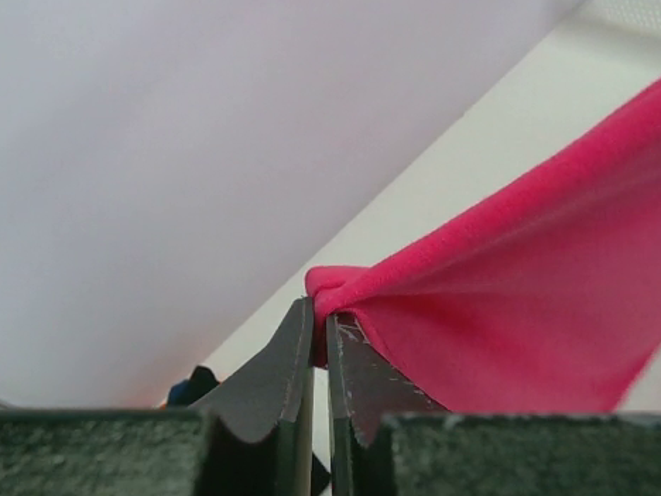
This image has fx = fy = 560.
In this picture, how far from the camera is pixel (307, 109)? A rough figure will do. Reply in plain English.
Measured from the camera, pixel (307, 109) is 0.71 metres away.

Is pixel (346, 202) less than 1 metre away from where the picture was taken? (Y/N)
Y.

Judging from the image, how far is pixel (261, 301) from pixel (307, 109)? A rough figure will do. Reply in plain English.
As the crow flies, pixel (261, 301) to pixel (307, 109) is 0.29 metres.

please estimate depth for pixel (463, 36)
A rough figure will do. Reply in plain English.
The z-distance from the camera to pixel (463, 36) is 0.79 metres.

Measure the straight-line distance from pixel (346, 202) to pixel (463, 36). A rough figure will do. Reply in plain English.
Straight-line distance, pixel (346, 202) to pixel (463, 36): 0.29 metres.

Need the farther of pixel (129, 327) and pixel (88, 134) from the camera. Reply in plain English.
Of pixel (129, 327) and pixel (88, 134), the one sitting further away is pixel (129, 327).

